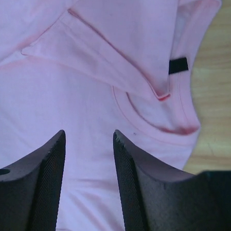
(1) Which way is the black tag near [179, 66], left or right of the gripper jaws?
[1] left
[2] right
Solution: 2
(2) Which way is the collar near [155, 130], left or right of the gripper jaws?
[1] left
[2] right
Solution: 2
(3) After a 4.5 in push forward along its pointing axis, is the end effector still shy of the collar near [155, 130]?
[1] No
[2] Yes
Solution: 1
